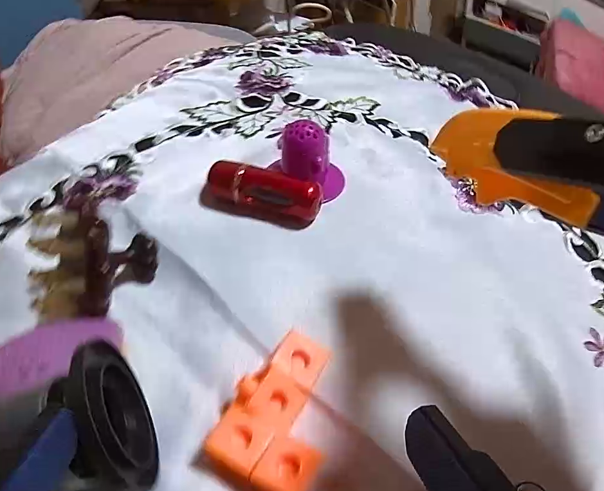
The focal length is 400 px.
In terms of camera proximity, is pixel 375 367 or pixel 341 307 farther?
pixel 341 307

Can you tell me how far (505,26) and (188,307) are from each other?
104.05 inches

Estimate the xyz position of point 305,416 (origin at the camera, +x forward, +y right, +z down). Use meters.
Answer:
(0.151, 0.003, 0.069)

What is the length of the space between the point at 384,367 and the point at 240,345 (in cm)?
6.7

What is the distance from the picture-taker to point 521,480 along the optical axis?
0.13 metres

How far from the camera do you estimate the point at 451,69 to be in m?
0.46

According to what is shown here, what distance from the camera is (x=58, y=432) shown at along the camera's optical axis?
3.16 inches

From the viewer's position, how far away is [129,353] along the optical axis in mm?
169

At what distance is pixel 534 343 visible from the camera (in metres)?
0.18

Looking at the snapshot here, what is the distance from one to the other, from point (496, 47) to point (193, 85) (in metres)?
2.36

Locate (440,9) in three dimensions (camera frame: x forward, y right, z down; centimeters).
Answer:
(218.2, 97.6, -157.1)

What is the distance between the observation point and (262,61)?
428mm

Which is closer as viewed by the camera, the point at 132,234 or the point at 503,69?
the point at 132,234

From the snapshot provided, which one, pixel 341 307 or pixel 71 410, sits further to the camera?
pixel 341 307

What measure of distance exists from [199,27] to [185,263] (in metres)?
0.58

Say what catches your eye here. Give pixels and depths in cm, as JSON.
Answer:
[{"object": "dark brown comb-like toy", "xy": [109, 272], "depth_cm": 16.6}, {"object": "lilac cap", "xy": [44, 356], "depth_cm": 13.7}, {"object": "red capsule", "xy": [262, 193], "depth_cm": 23.6}]

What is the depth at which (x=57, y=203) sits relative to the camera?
9.77 inches

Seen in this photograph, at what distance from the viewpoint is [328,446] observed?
142mm
